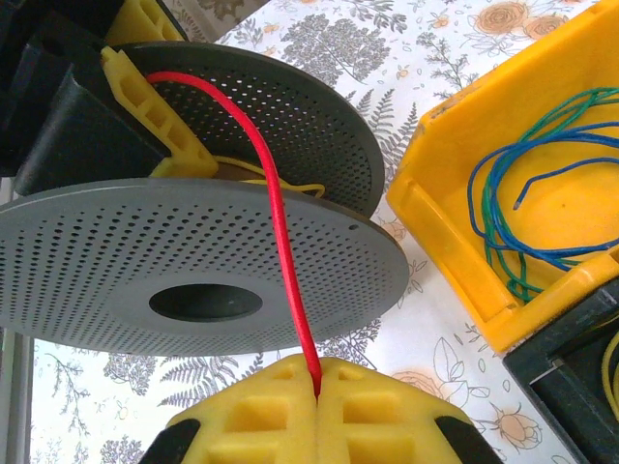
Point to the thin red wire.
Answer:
(276, 193)

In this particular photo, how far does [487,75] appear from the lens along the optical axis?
20.9 cm

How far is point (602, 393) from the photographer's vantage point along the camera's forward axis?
185mm

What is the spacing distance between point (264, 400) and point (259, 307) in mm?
110

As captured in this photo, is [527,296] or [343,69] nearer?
[527,296]

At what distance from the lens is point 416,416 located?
0.064 metres

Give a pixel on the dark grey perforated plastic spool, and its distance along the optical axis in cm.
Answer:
[117,251], 12.2 cm

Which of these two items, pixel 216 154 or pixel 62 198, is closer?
pixel 62 198

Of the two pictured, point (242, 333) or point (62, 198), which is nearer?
point (62, 198)

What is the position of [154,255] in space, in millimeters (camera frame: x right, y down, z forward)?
(-53, 8, 126)

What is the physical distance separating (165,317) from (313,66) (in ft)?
1.054

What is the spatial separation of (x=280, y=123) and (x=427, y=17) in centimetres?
28.5

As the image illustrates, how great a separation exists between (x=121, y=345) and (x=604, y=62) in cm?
32.2

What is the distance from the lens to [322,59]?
0.401 metres

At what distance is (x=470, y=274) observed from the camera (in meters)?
0.204

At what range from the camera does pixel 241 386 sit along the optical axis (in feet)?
0.247

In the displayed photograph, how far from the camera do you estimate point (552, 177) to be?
0.243 metres

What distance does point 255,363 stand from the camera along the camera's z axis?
0.900 feet

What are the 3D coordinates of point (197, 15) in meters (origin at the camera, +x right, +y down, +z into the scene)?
(-0.167, -0.315, 0.546)
